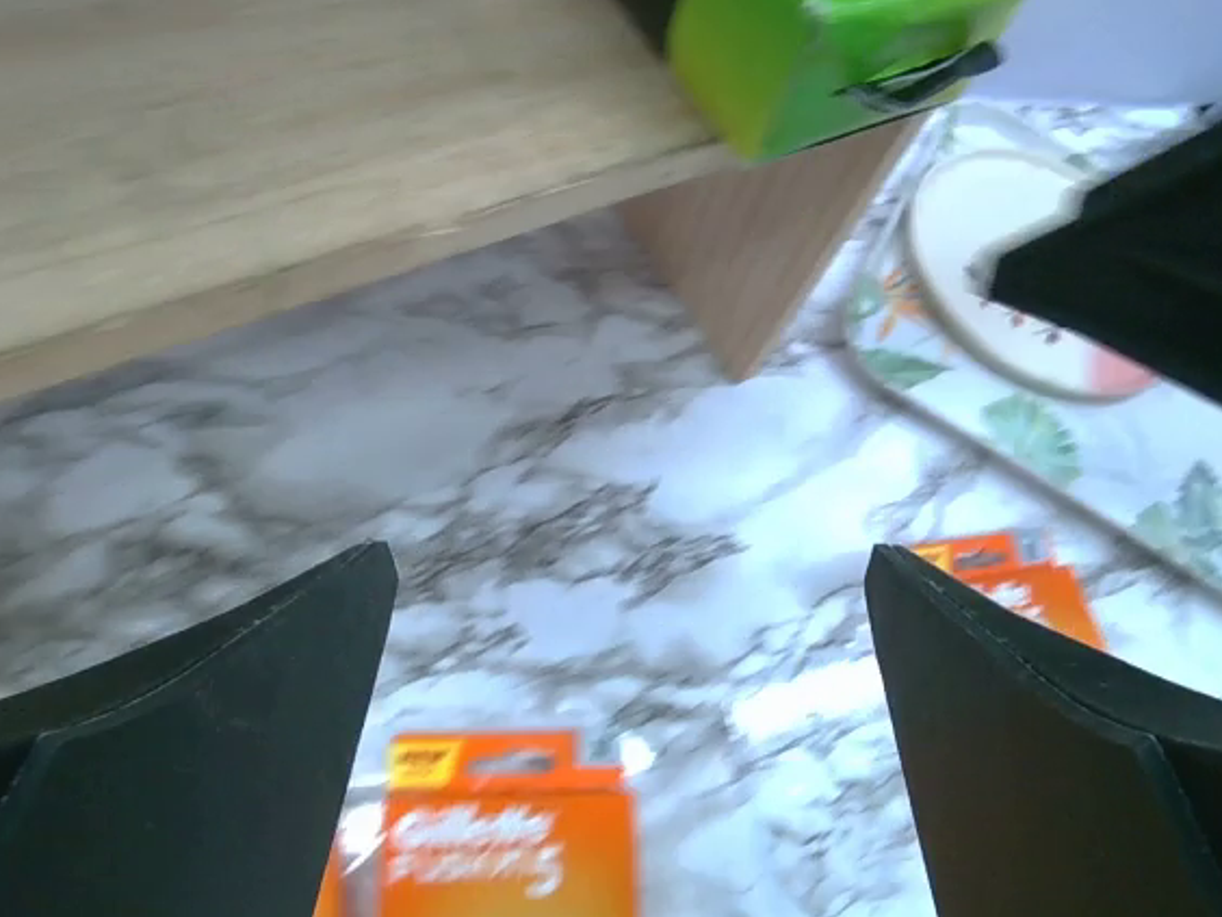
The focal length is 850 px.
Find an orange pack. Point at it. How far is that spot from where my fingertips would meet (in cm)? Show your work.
Where the fingertips would meet: at (628, 566), depth ≈ 14.9 cm
Orange pack: at (512, 859), depth ≈ 32.8 cm
Forward = object depth - fingertip depth = 32.8 - 14.9 = 17.9 cm
Right of the fingertips ≈ -5.3 cm
Down from the fingertips ≈ 13.7 cm
Straight-line distance = √(forward² + right² + down²) = √(17.9² + (-5.3)² + 13.7²) = 23.2 cm
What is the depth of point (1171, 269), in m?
0.20
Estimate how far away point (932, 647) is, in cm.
11.6
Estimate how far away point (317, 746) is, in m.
0.12
